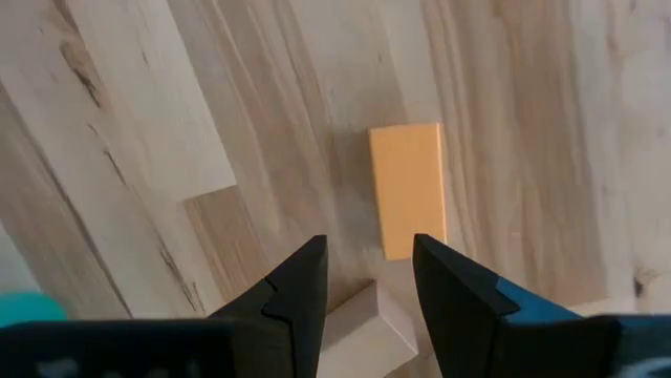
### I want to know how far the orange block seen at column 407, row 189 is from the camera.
15.2 cm

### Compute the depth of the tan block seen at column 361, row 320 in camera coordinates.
16.0 cm

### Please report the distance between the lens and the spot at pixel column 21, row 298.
18.6 cm

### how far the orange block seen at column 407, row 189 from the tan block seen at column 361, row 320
6.5 cm

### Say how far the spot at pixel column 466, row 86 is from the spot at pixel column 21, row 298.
25.8 cm

